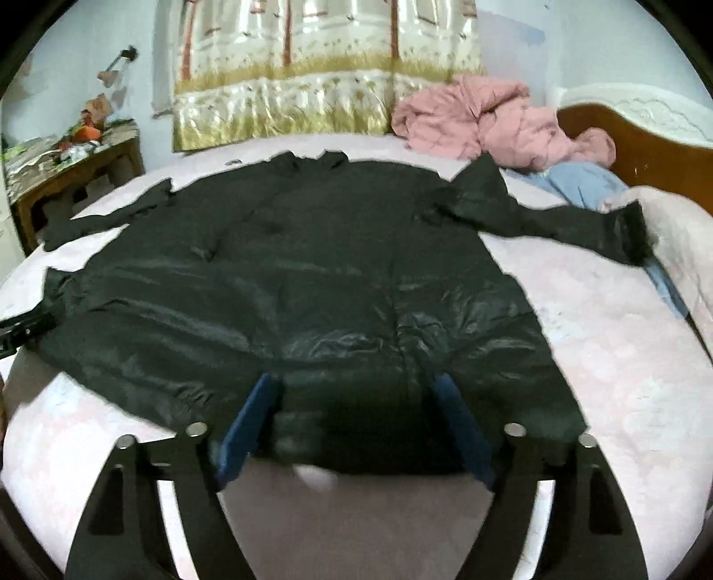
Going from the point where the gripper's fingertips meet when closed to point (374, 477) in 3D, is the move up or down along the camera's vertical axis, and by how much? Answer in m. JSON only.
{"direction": "down", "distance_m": 0.049}

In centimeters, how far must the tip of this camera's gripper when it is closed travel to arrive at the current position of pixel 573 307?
23.7

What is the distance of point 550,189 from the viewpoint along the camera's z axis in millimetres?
575

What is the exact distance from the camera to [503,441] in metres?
0.07

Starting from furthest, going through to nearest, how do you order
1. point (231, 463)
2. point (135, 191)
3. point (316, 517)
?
point (135, 191)
point (316, 517)
point (231, 463)

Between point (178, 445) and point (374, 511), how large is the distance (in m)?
0.09

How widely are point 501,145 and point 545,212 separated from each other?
457 millimetres

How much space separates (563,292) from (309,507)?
299 millimetres

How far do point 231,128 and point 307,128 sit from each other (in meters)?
0.39

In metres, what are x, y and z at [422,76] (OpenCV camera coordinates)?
(0.303, -1.039, 0.923)

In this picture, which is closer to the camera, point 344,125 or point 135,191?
point 135,191

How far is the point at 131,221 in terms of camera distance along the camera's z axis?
1.144 feet

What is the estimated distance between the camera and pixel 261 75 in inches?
36.51

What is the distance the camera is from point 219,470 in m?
0.06

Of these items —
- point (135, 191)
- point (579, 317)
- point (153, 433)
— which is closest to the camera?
point (153, 433)

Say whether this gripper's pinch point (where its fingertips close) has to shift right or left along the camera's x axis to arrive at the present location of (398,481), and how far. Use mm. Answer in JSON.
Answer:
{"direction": "right", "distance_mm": 19}

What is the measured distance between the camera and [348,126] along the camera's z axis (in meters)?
1.11

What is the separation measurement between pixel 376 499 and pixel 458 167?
31.59 inches

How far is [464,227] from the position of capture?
0.31 m

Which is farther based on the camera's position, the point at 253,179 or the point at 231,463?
the point at 253,179

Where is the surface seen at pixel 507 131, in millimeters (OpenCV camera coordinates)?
(457, -514, 621)

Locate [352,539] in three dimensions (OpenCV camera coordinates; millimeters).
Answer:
(-2, 106, 90)

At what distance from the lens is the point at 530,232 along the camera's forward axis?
0.34 m

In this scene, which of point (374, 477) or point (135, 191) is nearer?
point (374, 477)

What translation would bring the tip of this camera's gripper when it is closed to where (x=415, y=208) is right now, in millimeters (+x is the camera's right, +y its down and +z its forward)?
(75, -157, 207)

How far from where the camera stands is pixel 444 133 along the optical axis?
0.82 metres

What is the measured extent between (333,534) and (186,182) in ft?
2.67
